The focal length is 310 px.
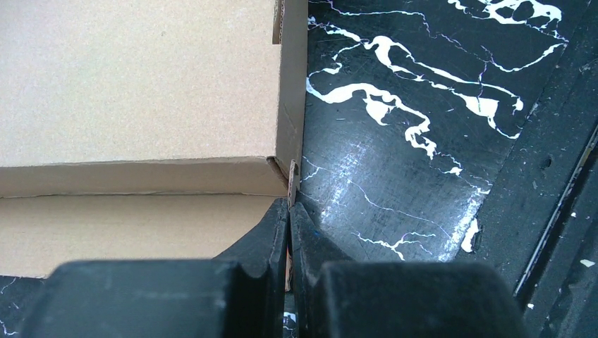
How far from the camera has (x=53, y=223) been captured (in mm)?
197

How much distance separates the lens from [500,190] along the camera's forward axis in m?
0.179

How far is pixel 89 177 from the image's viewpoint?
0.556 feet

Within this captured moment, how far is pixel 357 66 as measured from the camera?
21.0 cm

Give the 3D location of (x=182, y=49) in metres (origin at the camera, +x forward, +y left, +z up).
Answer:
(0.164, 0.060, 0.066)

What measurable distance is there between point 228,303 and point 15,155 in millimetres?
192

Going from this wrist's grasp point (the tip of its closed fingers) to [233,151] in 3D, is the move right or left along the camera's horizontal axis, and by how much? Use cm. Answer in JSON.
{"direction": "left", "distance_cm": 2.5}

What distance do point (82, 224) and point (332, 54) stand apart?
0.202 m

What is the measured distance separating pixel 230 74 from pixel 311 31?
0.104m

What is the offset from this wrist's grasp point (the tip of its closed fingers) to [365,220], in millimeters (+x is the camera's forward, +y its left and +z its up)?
(27, -44, -11)

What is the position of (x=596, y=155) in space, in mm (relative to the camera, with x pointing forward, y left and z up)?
(168, -169, 9)

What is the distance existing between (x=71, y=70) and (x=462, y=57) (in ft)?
0.788

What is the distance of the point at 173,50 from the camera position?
0.539 feet

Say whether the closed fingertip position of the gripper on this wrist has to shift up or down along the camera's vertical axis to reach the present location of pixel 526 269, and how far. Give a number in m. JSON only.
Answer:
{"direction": "down", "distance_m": 0.034}

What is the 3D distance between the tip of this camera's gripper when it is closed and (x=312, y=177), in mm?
47

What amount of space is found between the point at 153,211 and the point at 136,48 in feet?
0.314

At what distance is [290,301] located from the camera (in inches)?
6.64

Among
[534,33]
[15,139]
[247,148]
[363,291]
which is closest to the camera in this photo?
[363,291]

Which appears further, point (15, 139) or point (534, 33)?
point (534, 33)

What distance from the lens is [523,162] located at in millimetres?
181

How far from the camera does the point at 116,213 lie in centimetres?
19.1

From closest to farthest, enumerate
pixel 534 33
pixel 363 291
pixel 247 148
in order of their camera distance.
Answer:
pixel 363 291 → pixel 247 148 → pixel 534 33

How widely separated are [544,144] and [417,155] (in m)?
0.079

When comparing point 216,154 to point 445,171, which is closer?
point 216,154

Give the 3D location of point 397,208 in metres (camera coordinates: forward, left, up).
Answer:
(0.175, -0.060, -0.021)

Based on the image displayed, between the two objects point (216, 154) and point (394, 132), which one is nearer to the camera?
point (216, 154)

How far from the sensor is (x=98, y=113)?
0.160 metres
